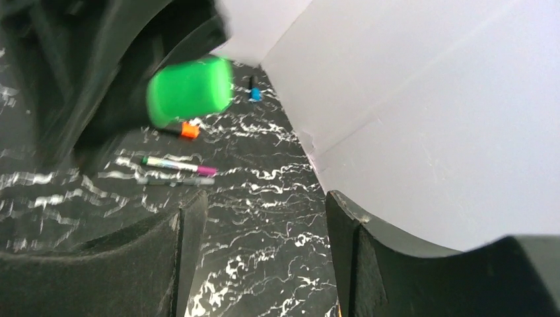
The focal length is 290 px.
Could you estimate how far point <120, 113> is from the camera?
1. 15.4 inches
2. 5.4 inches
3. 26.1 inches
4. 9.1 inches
2.

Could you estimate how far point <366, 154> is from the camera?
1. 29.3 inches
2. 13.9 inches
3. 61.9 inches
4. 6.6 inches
1.

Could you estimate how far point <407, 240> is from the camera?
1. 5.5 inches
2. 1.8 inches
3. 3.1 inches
3.

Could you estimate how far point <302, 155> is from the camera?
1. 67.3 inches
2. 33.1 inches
2.

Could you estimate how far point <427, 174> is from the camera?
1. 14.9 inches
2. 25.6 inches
2.

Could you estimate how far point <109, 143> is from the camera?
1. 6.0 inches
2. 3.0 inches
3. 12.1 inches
1.

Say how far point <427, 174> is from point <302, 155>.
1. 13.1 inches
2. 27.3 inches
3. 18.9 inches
1.

